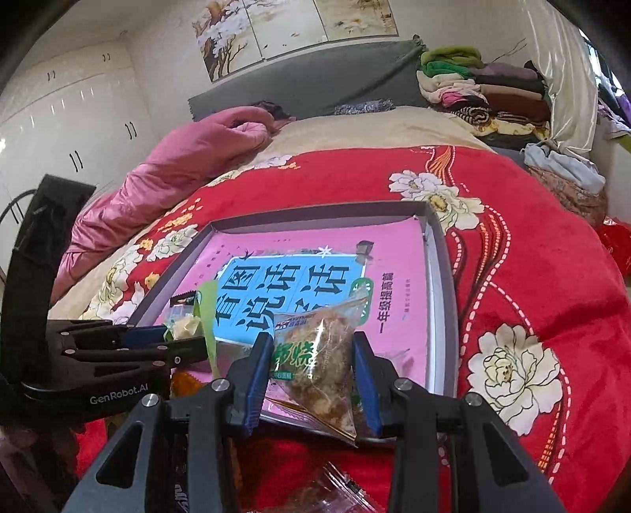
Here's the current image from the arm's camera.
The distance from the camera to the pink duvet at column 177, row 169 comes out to 25.0 in.
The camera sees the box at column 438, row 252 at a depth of 7.4 in.
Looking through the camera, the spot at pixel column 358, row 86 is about 55.3 in away.
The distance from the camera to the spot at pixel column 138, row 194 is 23.0 in.
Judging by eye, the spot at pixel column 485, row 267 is 6.8 in from the camera.
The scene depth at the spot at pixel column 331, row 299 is 8.0 in.
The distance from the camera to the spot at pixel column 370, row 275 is 8.3 in.
